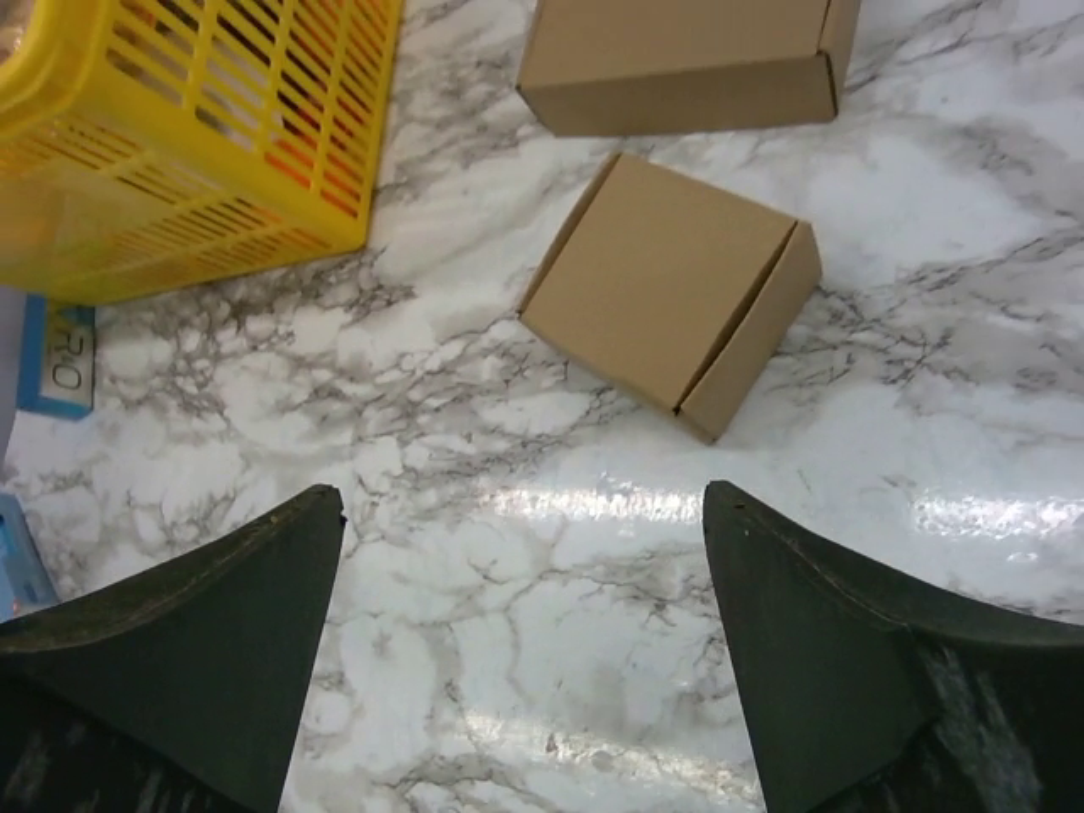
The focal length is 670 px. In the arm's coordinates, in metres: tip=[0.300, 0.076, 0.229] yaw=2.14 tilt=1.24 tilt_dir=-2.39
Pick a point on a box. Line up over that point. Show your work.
Box: pixel (671, 283)
Where the gripper would land: (738, 568)
Gap right in the picture: about -0.004 m
Gap up in the picture: about 0.127 m
Picture right, in the arm's axes = (cos(yaw), sin(yaw)) = (cos(2.14), sin(2.14)) = (-0.539, 0.842)
Picture up, in the arm's axes = (-sin(yaw), cos(yaw)) = (-0.842, -0.539)
Move = gap right * picture right + gap up * picture up = -0.004 * (-0.539, 0.842) + 0.127 * (-0.842, -0.539) = (-0.105, -0.072) m
New position = tip + move = (0.300, 0.076) + (-0.105, -0.072) = (0.195, 0.004) m
Distance to move = sqrt((-0.105)^2 + (-0.072)^2) = 0.127 m
Already lined up (within 0.02 m)? 0.127 >= 0.02, so no
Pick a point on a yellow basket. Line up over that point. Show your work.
Yellow basket: pixel (190, 143)
Where the gripper would land: (738, 568)
Gap right in the picture: about -0.237 m
Gap up in the picture: about 0.229 m
Picture right, in the arm's axes = (cos(yaw), sin(yaw)) = (cos(2.14), sin(2.14)) = (-0.539, 0.842)
Picture up, in the arm's axes = (-sin(yaw), cos(yaw)) = (-0.842, -0.539)
Move = gap right * picture right + gap up * picture up = -0.237 * (-0.539, 0.842) + 0.229 * (-0.842, -0.539) = (-0.065, -0.323) m
New position = tip + move = (0.300, 0.076) + (-0.065, -0.323) = (0.235, -0.247) m
Distance to move = sqrt((-0.065)^2 + (-0.323)^2) = 0.329 m
Already lined up (within 0.02 m)? 0.329 >= 0.02, so no
